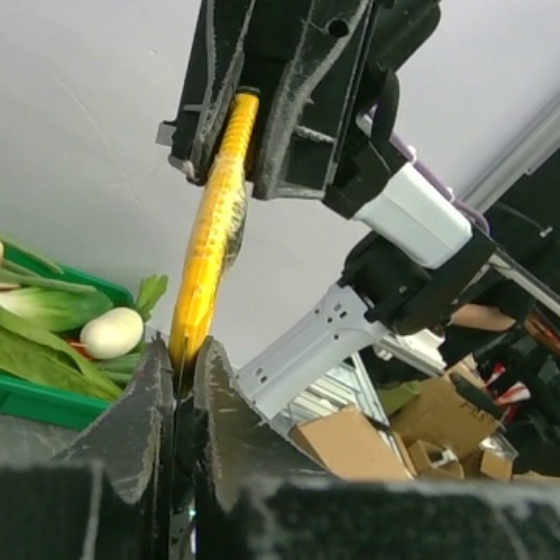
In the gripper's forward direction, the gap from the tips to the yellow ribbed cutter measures 2.5cm.
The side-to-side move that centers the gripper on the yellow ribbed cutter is 0.8cm right.
